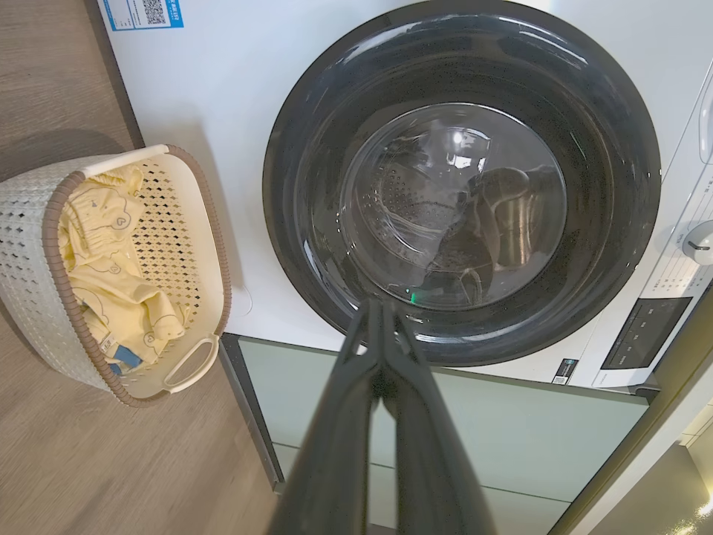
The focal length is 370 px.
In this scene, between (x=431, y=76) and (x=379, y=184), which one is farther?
(x=379, y=184)

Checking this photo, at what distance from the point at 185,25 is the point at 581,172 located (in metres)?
0.492

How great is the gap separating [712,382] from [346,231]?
574 millimetres

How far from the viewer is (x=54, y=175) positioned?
1.134 ft

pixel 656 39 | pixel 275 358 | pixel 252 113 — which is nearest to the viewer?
pixel 656 39

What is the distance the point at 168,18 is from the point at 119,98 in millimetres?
145

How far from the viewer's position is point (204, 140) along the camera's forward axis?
506mm

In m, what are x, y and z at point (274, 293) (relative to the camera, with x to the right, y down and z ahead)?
(-0.139, 0.046, 0.644)

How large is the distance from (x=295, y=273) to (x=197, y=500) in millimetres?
688

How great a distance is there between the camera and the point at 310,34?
40.0 cm

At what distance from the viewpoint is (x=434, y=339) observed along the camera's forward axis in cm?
57.4

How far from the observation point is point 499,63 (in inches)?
13.88

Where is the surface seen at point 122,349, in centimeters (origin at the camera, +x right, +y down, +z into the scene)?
(-31.0, 10.9, 50.4)

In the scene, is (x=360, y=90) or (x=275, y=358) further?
(x=275, y=358)

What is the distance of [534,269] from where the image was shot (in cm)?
49.6

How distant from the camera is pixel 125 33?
0.448 m

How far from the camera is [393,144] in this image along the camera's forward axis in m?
0.466

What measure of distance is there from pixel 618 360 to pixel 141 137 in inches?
31.71

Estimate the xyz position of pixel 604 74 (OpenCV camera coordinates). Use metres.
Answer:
(0.239, -0.186, 0.326)

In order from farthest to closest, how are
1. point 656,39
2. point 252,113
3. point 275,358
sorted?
point 275,358 > point 252,113 > point 656,39

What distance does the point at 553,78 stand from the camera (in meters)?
0.346

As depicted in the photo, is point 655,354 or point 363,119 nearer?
point 363,119

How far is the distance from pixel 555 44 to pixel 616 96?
3.19 inches
